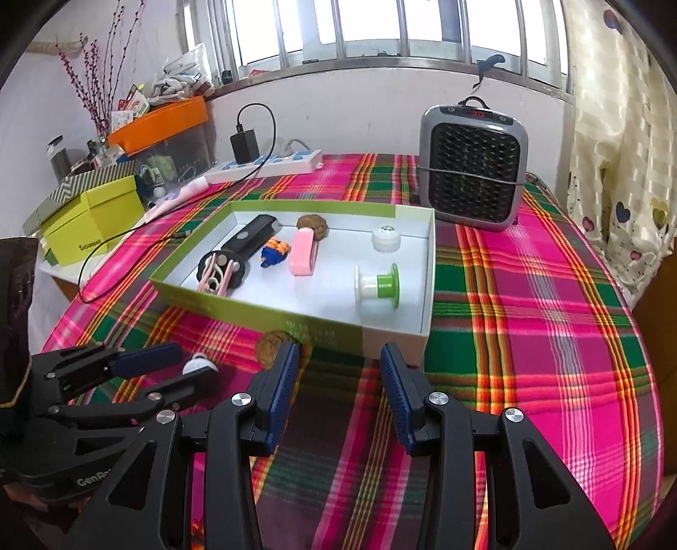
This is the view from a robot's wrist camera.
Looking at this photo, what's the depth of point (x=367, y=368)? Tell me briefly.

Roughly 16cm from the viewpoint.

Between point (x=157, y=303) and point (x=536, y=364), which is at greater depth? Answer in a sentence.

Point (x=157, y=303) sits farther back.

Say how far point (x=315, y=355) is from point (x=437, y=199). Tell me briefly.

approx 20cm

